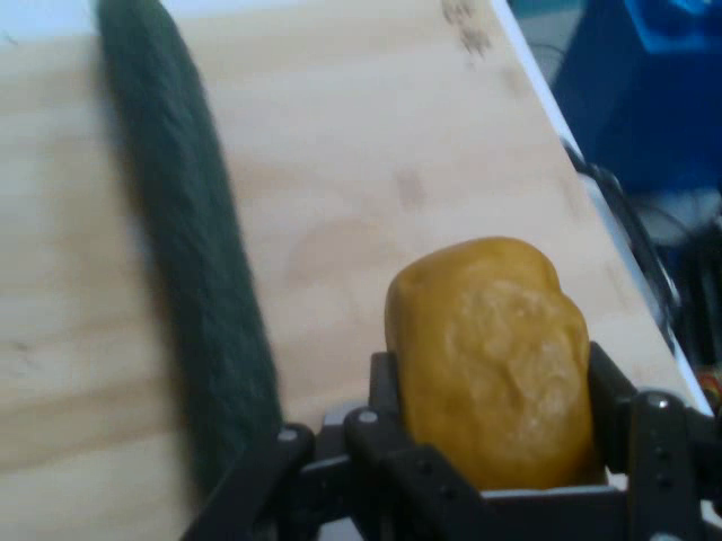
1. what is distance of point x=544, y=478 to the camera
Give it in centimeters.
14.7 centimeters
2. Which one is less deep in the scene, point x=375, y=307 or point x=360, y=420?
point x=360, y=420
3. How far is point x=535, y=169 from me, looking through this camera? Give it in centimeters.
34.1 centimeters
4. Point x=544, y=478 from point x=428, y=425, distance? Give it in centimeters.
2.7 centimeters
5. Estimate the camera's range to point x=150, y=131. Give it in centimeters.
29.2 centimeters
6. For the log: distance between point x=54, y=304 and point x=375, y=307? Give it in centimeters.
13.4 centimeters
